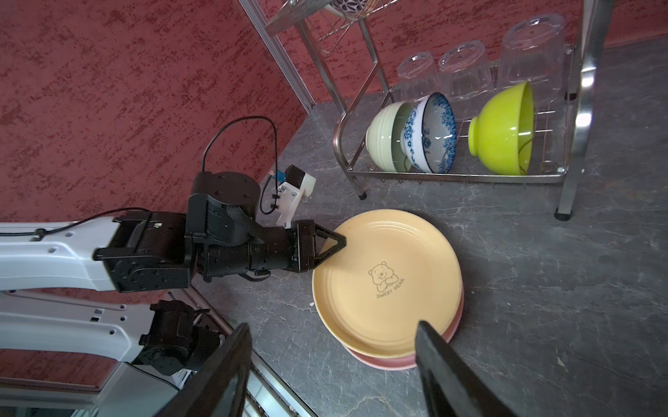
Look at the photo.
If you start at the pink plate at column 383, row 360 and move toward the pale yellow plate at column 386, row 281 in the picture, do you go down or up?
up
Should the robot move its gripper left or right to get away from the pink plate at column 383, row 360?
left
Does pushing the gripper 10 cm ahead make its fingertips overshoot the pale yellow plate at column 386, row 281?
no
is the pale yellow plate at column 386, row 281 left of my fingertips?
no
